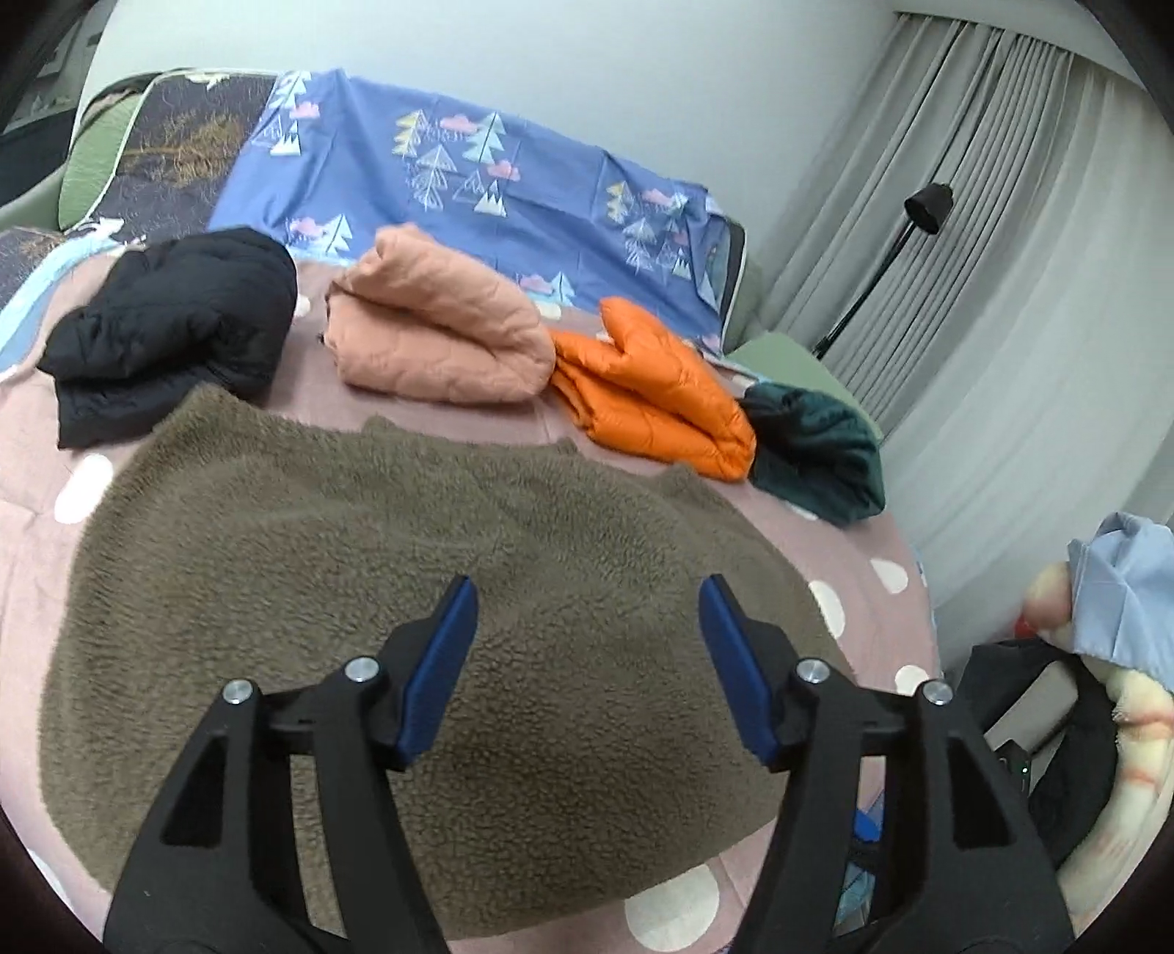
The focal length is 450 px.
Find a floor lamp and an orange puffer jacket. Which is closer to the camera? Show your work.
Floor lamp: pixel (927, 210), depth ≈ 80.8 cm
Orange puffer jacket: pixel (642, 392), depth ≈ 46.5 cm
Compare the depths: 46.5 < 80.8
Closer: orange puffer jacket
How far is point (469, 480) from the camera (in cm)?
28.6
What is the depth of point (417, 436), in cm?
29.9
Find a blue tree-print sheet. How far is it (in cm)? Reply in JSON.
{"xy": [340, 157], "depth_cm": 75.0}
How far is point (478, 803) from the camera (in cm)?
14.2
